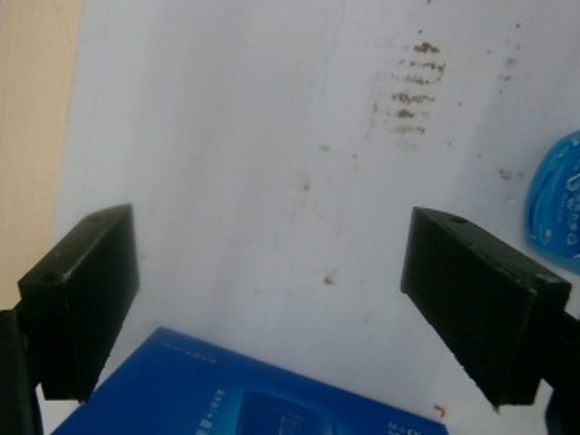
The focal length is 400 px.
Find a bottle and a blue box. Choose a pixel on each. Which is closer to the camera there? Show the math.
Bottle: at (571, 194), depth ≈ 22.8 cm
Blue box: at (187, 388), depth ≈ 27.0 cm
Comparison: 22.8 < 27.0
Answer: bottle
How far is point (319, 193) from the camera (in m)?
0.299
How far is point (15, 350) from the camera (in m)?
0.061
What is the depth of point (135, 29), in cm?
30.8
